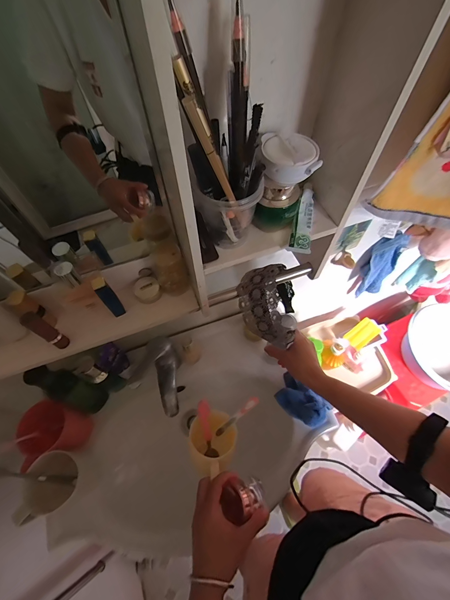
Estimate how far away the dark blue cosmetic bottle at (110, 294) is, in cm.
39.4
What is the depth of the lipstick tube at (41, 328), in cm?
37.3
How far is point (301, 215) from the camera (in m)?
0.34
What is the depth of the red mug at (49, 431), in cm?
53.2
